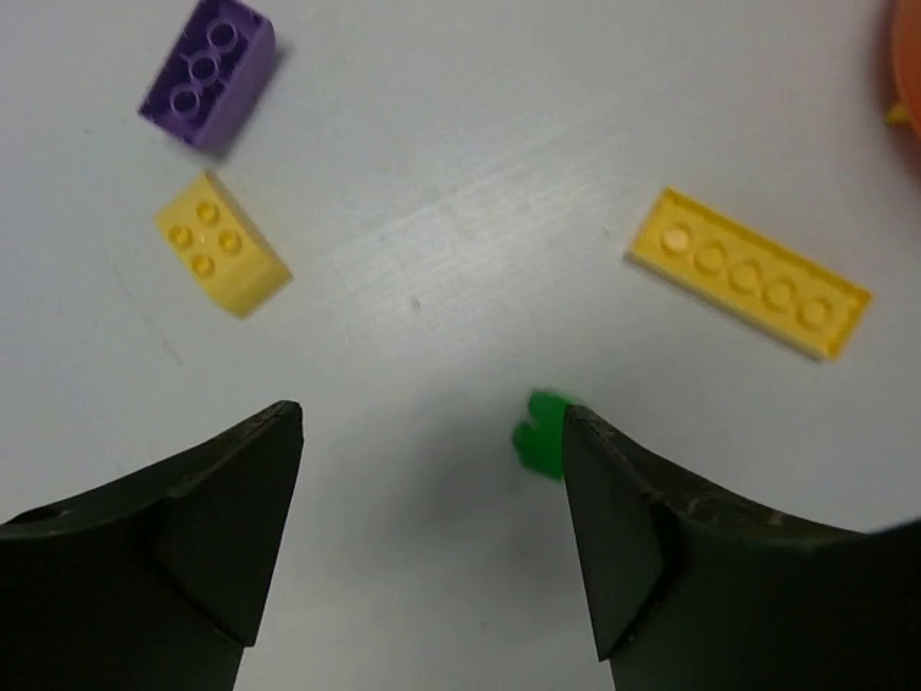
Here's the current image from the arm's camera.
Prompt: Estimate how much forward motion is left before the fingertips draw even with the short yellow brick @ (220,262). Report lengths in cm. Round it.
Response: Looks like 10 centimeters.

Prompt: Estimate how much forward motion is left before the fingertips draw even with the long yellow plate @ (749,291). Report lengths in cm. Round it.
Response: Looks like 8 centimeters.

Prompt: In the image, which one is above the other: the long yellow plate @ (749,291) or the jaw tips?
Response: The long yellow plate @ (749,291) appears above the jaw tips in the image.

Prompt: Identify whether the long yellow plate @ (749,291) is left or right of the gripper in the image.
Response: Right, I think.

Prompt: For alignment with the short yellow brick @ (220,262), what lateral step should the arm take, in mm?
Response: 95 millimeters to the left.

